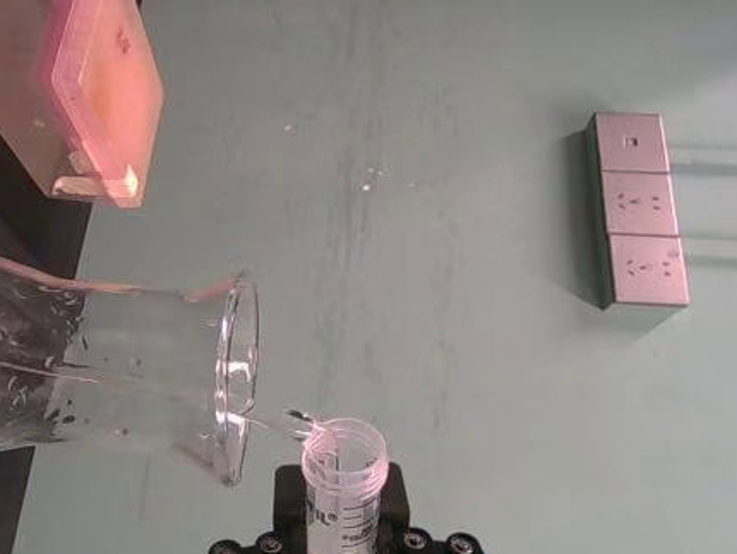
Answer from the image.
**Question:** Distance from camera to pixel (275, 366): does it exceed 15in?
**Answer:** yes

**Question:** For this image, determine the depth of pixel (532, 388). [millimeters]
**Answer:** 772

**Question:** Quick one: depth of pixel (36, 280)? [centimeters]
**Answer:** 13.9

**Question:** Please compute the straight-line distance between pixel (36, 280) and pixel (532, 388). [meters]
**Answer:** 0.692

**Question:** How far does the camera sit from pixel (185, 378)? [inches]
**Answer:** 4.8

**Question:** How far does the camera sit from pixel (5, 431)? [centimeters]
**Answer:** 12.9

